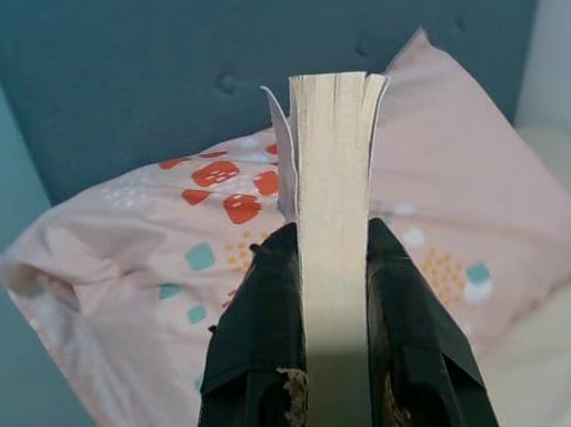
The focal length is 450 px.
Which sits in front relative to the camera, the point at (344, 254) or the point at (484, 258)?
The point at (344, 254).
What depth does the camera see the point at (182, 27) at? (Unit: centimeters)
46.7 cm.
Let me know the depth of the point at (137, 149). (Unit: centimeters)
49.4 cm.
